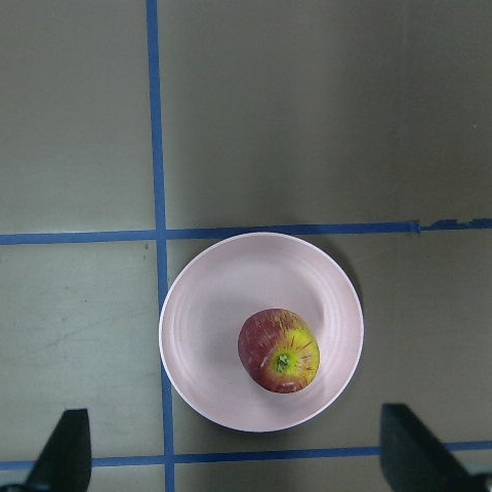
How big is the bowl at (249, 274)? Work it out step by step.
Physical span ≈ 19.8 cm
Opposite edges: (159, 332), (363, 332)
Apparent span = 363 - 159 = 204 px
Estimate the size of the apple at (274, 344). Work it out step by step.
Physical span ≈ 7.6 cm
Opposite edges: (259, 312), (297, 389)
Apparent span = √((297 - 259)² + (389 - 312)²) = 86 px
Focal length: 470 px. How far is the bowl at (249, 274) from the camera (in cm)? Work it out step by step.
Depth = focal length × physical span / apparent span = 470 × 19.8 / 204 = 45.6 cm
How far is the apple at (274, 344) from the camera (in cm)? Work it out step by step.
Depth = focal length × physical span / apparent span = 470 × 7.6 / 86 = 41.5 cm
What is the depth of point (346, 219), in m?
0.471
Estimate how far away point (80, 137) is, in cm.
45.4
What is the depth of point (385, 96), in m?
0.456
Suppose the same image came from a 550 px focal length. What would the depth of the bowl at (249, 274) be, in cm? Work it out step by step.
Depth = focal length × physical span / apparent span = 550 × 19.8 / 204 = 53.4 cm
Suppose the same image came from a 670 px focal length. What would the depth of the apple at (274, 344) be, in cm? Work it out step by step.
Depth = focal length × physical span / apparent span = 670 × 7.6 / 86 = 59.2 cm
